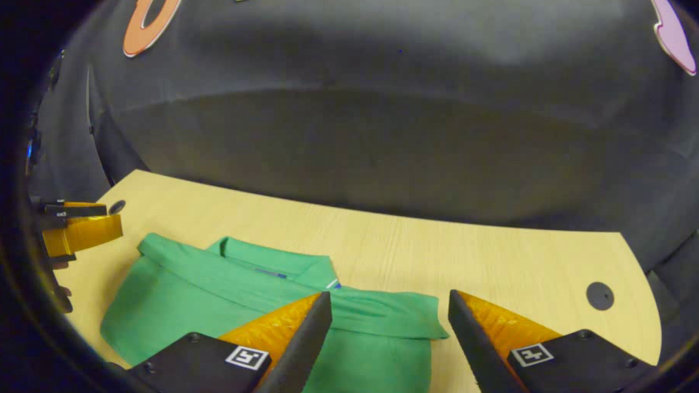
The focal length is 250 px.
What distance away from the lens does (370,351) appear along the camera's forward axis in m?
0.177

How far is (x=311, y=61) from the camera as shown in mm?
234

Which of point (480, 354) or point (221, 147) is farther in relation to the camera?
point (221, 147)

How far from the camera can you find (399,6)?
0.170 meters

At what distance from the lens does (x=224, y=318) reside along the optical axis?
0.198m

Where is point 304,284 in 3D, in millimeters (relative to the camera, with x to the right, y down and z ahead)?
(-50, 104, 239)

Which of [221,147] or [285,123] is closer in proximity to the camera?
[285,123]

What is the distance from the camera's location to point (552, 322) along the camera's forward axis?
0.531 ft

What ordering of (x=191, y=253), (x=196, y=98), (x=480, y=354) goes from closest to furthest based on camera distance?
1. (x=480, y=354)
2. (x=191, y=253)
3. (x=196, y=98)

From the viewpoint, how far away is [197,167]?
0.402 m

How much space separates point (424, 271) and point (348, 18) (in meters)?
0.323

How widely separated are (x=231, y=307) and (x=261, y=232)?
0.427ft

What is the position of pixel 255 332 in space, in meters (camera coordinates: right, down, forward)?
(-0.047, 0.072, 0.093)

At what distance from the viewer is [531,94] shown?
0.595 ft

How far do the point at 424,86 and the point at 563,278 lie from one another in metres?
0.316

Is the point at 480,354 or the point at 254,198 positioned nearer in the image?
the point at 480,354

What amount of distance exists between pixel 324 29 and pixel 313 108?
10.7 cm

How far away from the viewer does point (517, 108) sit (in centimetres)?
19.8

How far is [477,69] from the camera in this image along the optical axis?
188 mm

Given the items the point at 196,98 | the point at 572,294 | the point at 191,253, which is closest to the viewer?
the point at 572,294

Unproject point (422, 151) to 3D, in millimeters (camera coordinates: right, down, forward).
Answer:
(84, -59, 271)

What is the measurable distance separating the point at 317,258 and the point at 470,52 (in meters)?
0.296

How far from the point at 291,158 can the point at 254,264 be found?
0.545ft
